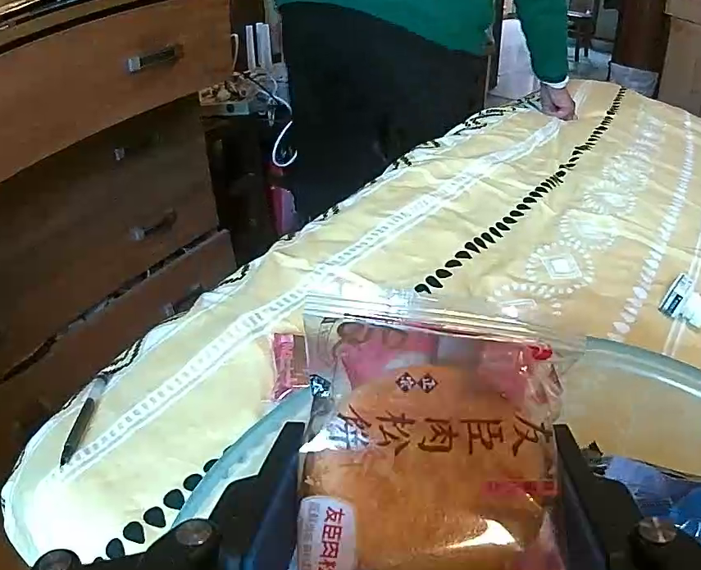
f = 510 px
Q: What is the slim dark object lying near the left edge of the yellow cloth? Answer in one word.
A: Pen
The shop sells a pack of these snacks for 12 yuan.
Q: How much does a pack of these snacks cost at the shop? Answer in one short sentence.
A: A pack costs 12 yuan.
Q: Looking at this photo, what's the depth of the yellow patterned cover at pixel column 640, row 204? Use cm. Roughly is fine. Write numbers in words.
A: Sixty-two centimetres
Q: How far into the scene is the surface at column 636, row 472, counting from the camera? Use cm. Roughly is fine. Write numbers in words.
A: Twenty-two centimetres
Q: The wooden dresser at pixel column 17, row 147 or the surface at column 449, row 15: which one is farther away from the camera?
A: The surface at column 449, row 15
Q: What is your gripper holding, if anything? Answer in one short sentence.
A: You are holding a round golden cake in a clear plastic wrapper.
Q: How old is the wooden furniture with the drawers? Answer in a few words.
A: Can't tell from the photo.
